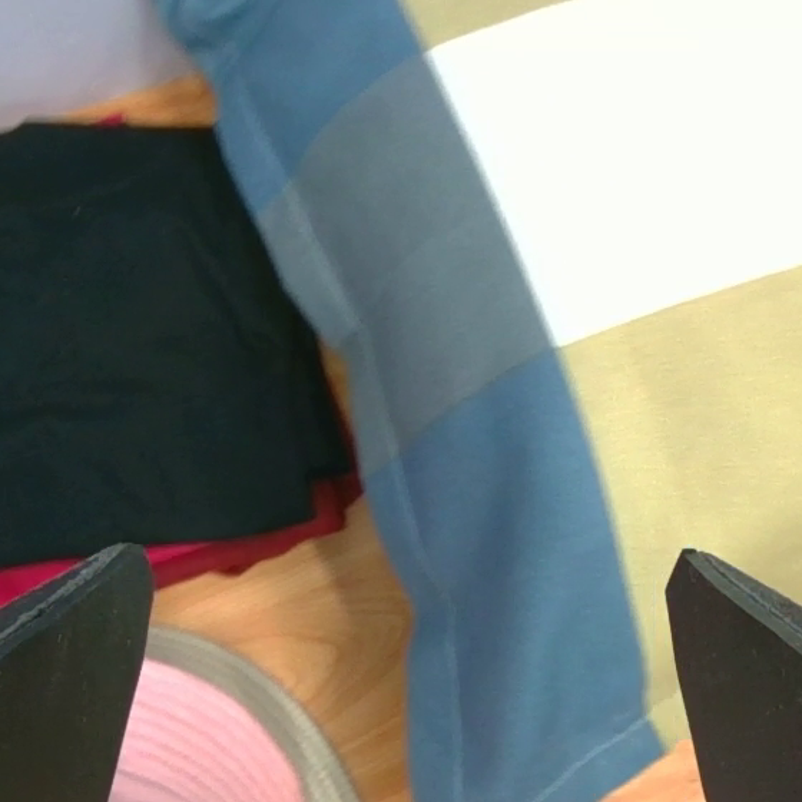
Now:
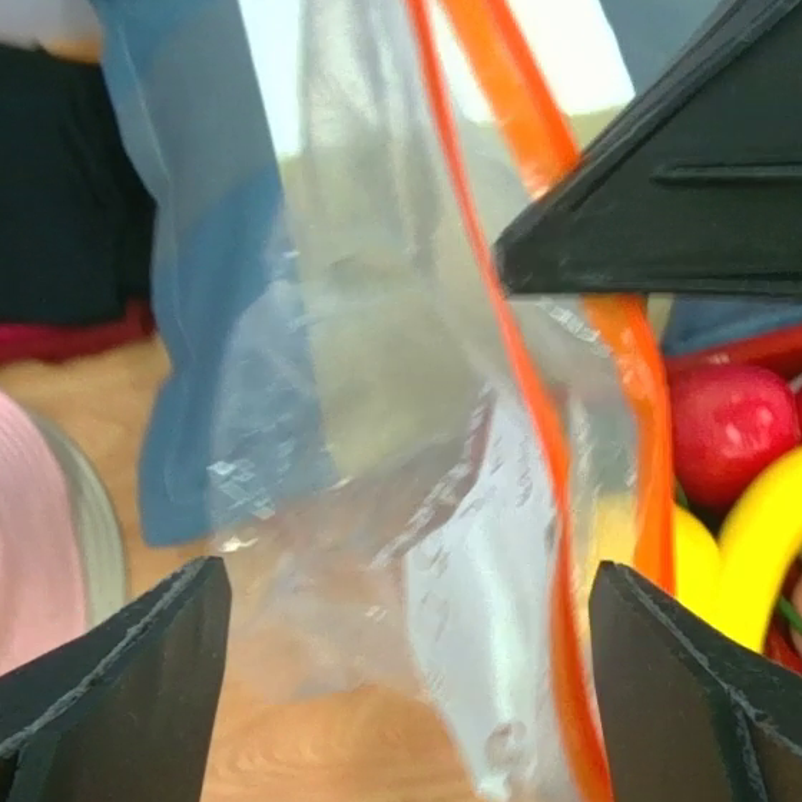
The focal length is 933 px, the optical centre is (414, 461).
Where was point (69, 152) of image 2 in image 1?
[203, 287]
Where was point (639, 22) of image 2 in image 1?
out of view
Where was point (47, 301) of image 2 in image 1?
[216, 507]
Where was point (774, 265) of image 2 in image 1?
moved
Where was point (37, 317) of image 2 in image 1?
[206, 530]
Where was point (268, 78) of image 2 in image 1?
[517, 206]
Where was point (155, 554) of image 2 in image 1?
out of view
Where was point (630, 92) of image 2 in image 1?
out of view
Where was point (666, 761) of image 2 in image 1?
on the gripper
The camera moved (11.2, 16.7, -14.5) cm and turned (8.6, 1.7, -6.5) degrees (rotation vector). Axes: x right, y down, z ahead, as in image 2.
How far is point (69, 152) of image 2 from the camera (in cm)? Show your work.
Same point in image 1: (203, 287)
Lens distortion: small
Without the rotation = (203, 287) rotated by (-8.6, -1.7, 6.5) degrees = (191, 404)
Disparity in y = 404 - 152 = 252 px
Pixels from centre = 404 - 461 = -57 px
Depth = (focal length * move down - pixels from centre * move ahead) / disparity = (933 * 16.7 - (-57) * (-14.5)) / 252 = (15581.1 - 826.5) / 252 = 14754.6 / 252 = 58.6 cm
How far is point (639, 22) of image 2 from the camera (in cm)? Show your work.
Same point in image 1: out of view, so can't triangulate
Depth: about 51.3 cm
